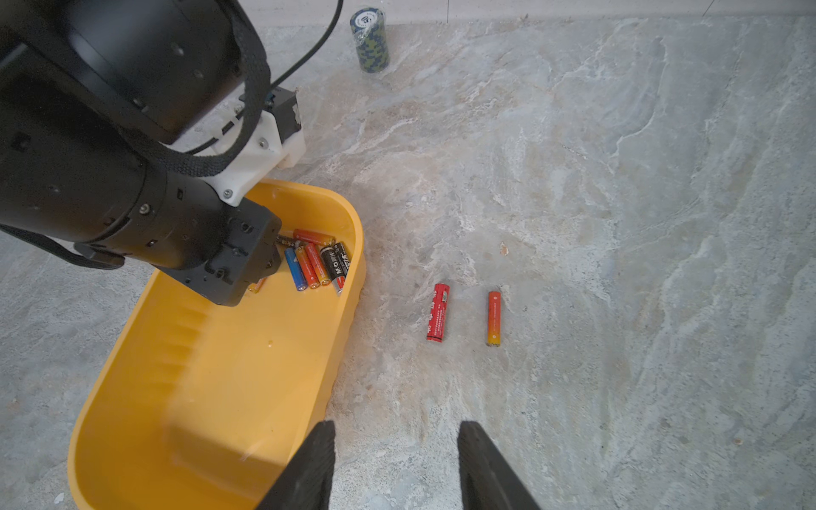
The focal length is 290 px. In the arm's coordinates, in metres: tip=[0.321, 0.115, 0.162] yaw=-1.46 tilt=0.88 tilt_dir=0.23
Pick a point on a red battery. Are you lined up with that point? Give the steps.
Red battery: pixel (440, 291)
Spot straight below the gripper: (423, 416)
Offset right in the image: about 0.019 m
Offset up in the image: about 0.095 m
Image right, in the arm's axes = (cos(yaw), sin(yaw)) = (cos(-1.46), sin(-1.46)) = (0.111, -0.994)
Image up, in the arm's axes = (-sin(yaw), cos(yaw)) = (0.994, 0.111)
Move = offset right * image right + offset up * image up = 0.019 * (0.111, -0.994) + 0.095 * (0.994, 0.111) = (0.097, -0.008) m
New position = tip + move = (0.321, 0.115) + (0.097, -0.008) = (0.418, 0.107) m
Distance to move = sqrt(0.097^2 + (-0.008)^2) = 0.097 m
Lined up (within 0.02 m)? 0.097 >= 0.02, so no
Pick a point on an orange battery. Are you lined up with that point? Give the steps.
Orange battery: pixel (494, 298)
Spot straight below the gripper: (423, 416)
Offset right in the image: about 0.065 m
Offset up in the image: about 0.088 m
Image right, in the arm's axes = (cos(yaw), sin(yaw)) = (cos(-1.46), sin(-1.46)) = (0.111, -0.994)
Image up, in the arm's axes = (-sin(yaw), cos(yaw)) = (0.994, 0.111)
Move = offset right * image right + offset up * image up = 0.065 * (0.111, -0.994) + 0.088 * (0.994, 0.111) = (0.095, -0.055) m
New position = tip + move = (0.321, 0.115) + (0.095, -0.055) = (0.416, 0.060) m
Distance to move = sqrt(0.095^2 + (-0.055)^2) = 0.110 m
Lined up (within 0.02 m)? 0.110 >= 0.02, so no
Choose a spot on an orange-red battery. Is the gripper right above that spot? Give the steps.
Orange-red battery: pixel (301, 256)
Spot straight below the gripper: (423, 416)
Offset right in the image: about -0.116 m
Offset up in the image: about 0.135 m
Image right, in the arm's axes = (cos(yaw), sin(yaw)) = (cos(-1.46), sin(-1.46)) = (0.111, -0.994)
Image up, in the arm's axes = (-sin(yaw), cos(yaw)) = (0.994, 0.111)
Move = offset right * image right + offset up * image up = -0.116 * (0.111, -0.994) + 0.135 * (0.994, 0.111) = (0.121, 0.130) m
New position = tip + move = (0.321, 0.115) + (0.121, 0.130) = (0.442, 0.245) m
Distance to move = sqrt(0.121^2 + 0.130^2) = 0.178 m
Lined up (within 0.02 m)? 0.178 >= 0.02, so no
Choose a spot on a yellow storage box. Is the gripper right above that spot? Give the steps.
Yellow storage box: pixel (211, 394)
Spot straight below the gripper: (423, 416)
Offset right in the image: about -0.195 m
Offset up in the image: about 0.015 m
Image right, in the arm's axes = (cos(yaw), sin(yaw)) = (cos(-1.46), sin(-1.46)) = (0.111, -0.994)
Image up, in the arm's axes = (-sin(yaw), cos(yaw)) = (0.994, 0.111)
Move = offset right * image right + offset up * image up = -0.195 * (0.111, -0.994) + 0.015 * (0.994, 0.111) = (-0.007, 0.195) m
New position = tip + move = (0.321, 0.115) + (-0.007, 0.195) = (0.314, 0.310) m
Distance to move = sqrt((-0.007)^2 + 0.195^2) = 0.195 m
Lined up (within 0.02 m)? 0.195 >= 0.02, so no
